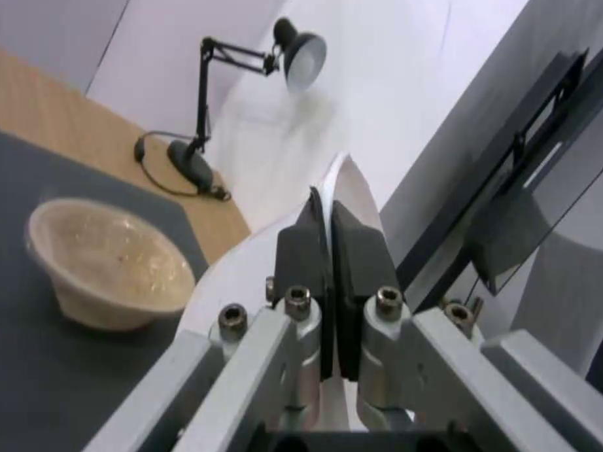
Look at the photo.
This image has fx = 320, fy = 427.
straight-line distance the spot at pixel (x=575, y=283) to the spot at pixel (x=454, y=123) (metres): 0.95
the spot at pixel (x=274, y=80) / the spot at pixel (x=600, y=322) distance (metres): 1.28
the spot at pixel (x=290, y=80) → the spot at pixel (x=234, y=326) length (metres): 0.76
the spot at pixel (x=454, y=123) camera distance (metres): 0.74
